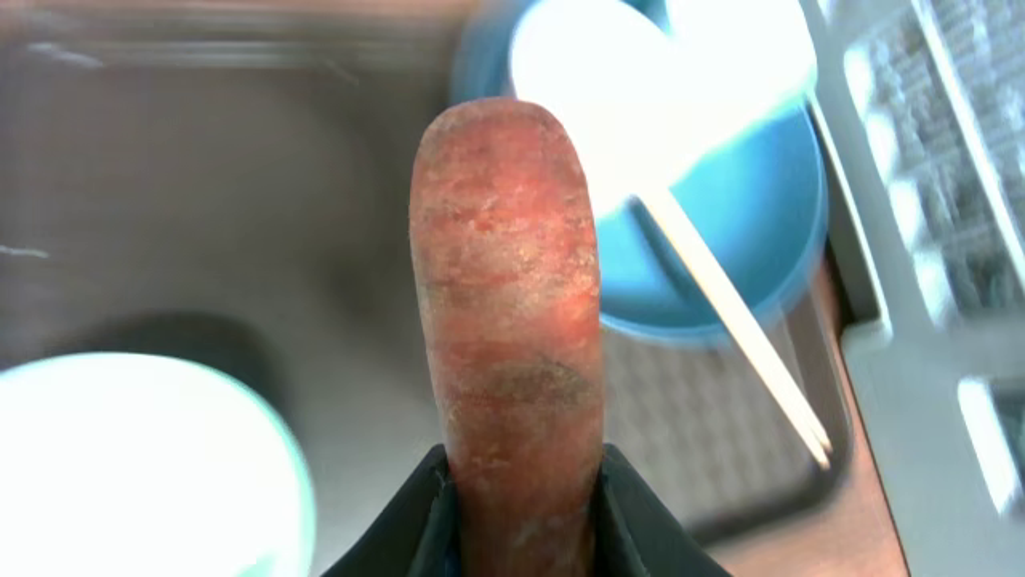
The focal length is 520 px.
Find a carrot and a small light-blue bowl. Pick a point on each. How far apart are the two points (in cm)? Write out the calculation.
Carrot: at (500, 205), depth ≈ 7.1 cm
Small light-blue bowl: at (748, 194), depth ≈ 30.4 cm
Offset in the image plane ≈ 14.5 cm
Depth offset = 30.4 - 7.1 = 23.3 cm
Distance = √(offset in the image plane² + depth offset²) = √(14.5² + 23.3²) = 27.4 cm
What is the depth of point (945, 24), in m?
0.26
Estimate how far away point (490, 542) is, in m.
0.08
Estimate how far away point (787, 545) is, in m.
0.28
